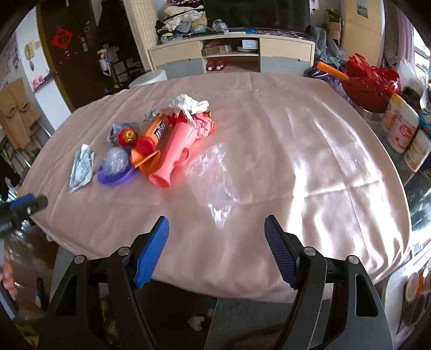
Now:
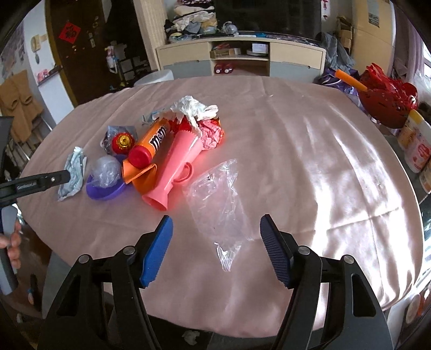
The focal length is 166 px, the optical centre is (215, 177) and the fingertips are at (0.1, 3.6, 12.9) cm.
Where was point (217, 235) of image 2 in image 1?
[211, 200]
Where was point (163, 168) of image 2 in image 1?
[165, 153]
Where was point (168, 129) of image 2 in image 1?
[167, 123]
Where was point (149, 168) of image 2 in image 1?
[153, 154]
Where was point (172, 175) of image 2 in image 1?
[173, 158]
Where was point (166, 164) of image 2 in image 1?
[167, 150]
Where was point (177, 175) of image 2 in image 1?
[177, 158]
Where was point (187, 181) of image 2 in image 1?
[185, 162]
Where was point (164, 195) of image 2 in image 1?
[167, 174]
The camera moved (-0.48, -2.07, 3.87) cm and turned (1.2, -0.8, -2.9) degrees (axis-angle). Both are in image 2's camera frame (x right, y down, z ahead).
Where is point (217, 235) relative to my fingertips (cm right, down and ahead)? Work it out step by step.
In image 1: (211, 200)
Lens distortion: small
Corrected for the turn = (211, 200) rotated by (-1.2, 0.8, 2.9) degrees = (212, 203)
Parallax in y = 203 - 235 = -32 px
Pixels from centre = 203 - 177 = 26 px
Depth = (focal length * move down - pixels from centre * move ahead) / parallax = (166 * (-2.07) - 26 * 3.87) / (-32) = (-343.62 - 100.62) / (-32) = -444.24 / (-32) = 13.9 cm
Right of the camera: about 0.2 cm
Down from the camera: about 5.1 cm
From the fingertips = (right, down, depth) - fingertips = (0.2, 5.1, 13.9) - (0.1, 3.6, 12.9) = (0.1, 1.5, 1.0) cm
Between the fingers? maybe
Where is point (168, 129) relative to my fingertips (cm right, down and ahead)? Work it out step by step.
In image 1: (167, 123)
Lens distortion: small
Corrected for the turn = (167, 123) rotated by (-1.2, 0.8, 2.9) degrees = (172, 125)
Parallax in x = 172 - 168 = 4 px, too small to triangulate
Estimated depth: about 23.2 cm
Right of the camera: about -6.9 cm
Down from the camera: about -7.1 cm
From the fingertips = (right, down, depth) - fingertips = (-6.9, -7.1, 23.2) - (0.1, 3.6, 12.9) = (-7.0, -10.7, 10.3) cm
Between the fingers? no
